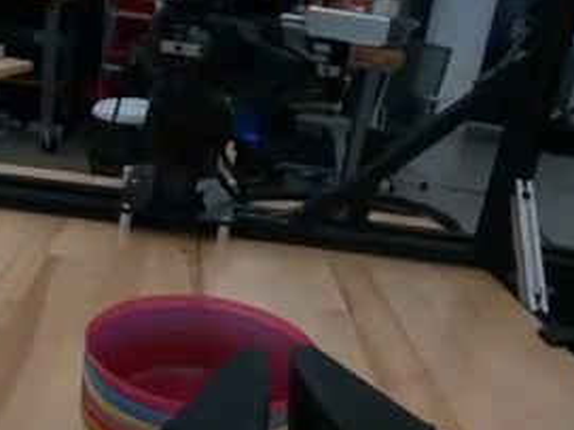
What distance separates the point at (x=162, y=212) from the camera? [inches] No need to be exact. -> 29 inches
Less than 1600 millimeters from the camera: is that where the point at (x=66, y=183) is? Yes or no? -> yes
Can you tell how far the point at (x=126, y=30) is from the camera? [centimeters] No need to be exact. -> 393 centimeters
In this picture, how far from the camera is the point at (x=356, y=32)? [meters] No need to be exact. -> 2.46 meters
